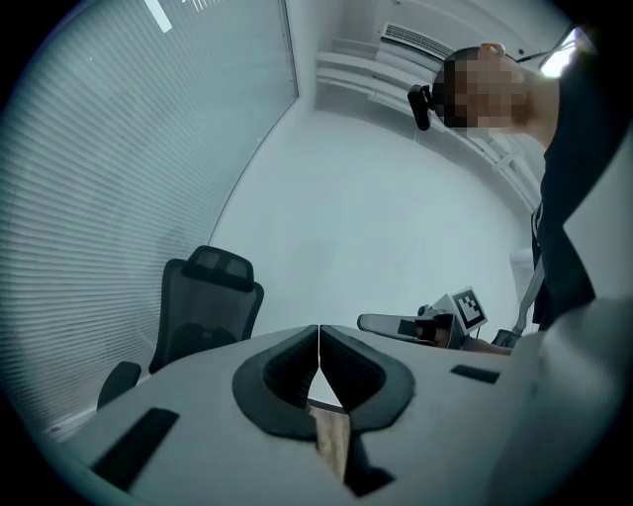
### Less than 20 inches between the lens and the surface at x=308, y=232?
no

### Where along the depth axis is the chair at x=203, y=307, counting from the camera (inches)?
22.8 inches

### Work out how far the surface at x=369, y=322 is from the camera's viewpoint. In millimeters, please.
194 millimeters

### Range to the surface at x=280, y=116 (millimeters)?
891 millimeters

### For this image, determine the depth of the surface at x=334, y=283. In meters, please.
1.007 meters

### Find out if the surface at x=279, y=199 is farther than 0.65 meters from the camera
yes

